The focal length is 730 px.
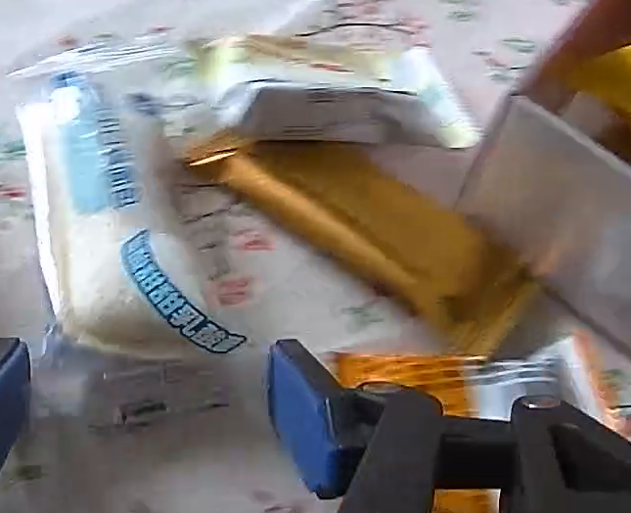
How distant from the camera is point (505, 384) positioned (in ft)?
0.556

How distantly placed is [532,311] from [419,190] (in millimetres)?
50

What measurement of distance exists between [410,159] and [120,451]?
0.124m

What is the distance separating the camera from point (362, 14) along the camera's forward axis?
284 mm

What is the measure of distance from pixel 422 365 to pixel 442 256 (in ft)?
0.117

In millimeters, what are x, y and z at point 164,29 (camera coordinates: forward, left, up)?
(256, 54, 84)

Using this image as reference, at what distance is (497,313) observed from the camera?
0.610ft

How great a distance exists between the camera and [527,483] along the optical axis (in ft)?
0.252

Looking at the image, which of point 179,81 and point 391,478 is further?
point 179,81

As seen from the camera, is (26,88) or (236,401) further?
(26,88)

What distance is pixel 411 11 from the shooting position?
292 mm

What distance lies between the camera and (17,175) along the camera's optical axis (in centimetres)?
19.9

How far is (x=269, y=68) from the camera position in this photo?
0.697 feet

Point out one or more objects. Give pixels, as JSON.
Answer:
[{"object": "orange packet", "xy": [445, 381]}, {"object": "clear-wrapped white snack bar", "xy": [117, 209]}]

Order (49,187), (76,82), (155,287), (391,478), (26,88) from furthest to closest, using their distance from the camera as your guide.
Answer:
(26,88), (76,82), (49,187), (155,287), (391,478)

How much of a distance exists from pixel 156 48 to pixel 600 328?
17.5cm

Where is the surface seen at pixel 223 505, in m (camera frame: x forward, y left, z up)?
(0.151, 0.018, -0.054)

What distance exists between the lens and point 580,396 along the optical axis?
0.178 metres
